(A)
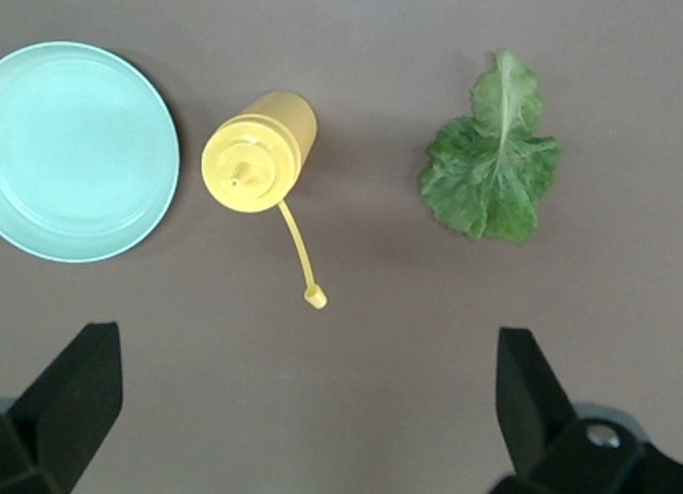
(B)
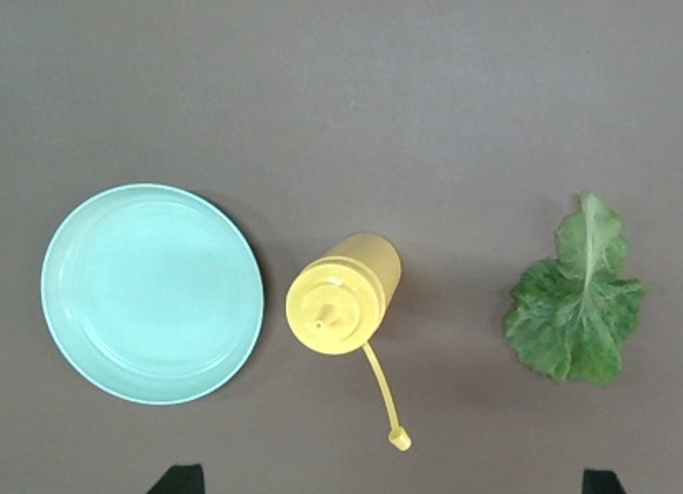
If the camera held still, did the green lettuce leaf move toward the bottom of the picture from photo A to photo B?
Yes
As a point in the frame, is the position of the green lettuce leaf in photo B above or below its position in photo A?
Below
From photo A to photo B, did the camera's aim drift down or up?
Up
